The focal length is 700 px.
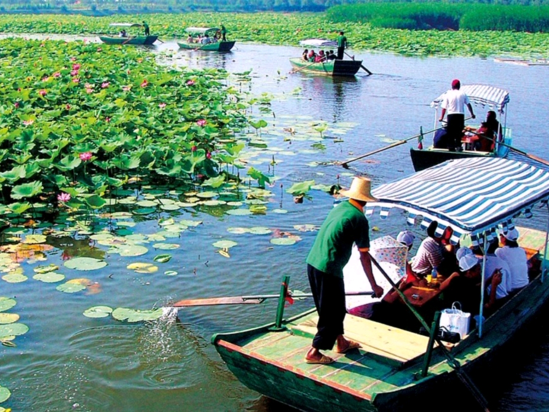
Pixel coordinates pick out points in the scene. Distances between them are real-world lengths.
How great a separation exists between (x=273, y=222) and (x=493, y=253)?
3424 millimetres

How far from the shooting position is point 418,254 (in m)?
6.96

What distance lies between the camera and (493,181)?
701 centimetres

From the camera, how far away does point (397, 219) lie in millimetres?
10421

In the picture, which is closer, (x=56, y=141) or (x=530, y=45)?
(x=56, y=141)

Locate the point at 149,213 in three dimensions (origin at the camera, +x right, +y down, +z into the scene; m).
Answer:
(-1.74, 0.10, 9.81)

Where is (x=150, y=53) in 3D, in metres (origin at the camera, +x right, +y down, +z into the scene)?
(-6.05, -7.48, 34.41)

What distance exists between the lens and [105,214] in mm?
9600

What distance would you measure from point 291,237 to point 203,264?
145 cm

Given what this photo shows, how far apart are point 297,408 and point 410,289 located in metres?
1.82

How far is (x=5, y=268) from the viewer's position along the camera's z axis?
7.87 meters

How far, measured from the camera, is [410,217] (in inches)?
260

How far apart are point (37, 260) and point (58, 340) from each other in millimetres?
1849

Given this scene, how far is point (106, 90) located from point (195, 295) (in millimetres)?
9790

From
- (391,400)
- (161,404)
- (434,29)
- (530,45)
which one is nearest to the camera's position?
(391,400)

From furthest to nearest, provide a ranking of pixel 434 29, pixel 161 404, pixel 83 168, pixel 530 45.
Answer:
pixel 434 29
pixel 530 45
pixel 83 168
pixel 161 404

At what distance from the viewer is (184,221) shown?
31.8 feet

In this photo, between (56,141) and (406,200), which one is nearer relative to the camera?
(406,200)

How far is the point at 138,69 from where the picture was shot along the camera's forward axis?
2084 cm

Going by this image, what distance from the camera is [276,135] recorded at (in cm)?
1555

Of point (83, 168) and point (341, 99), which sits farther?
point (341, 99)

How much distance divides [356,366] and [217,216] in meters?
5.04

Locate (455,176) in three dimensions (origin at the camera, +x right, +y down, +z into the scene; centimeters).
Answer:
(184, -30, 718)
